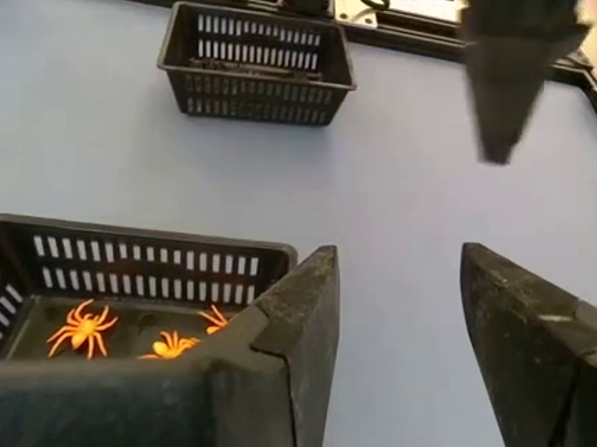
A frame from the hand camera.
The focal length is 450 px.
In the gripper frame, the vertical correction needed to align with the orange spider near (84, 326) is 4 in down.
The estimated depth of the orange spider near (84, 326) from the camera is 9 in.
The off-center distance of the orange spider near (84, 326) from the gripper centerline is 6 in left.
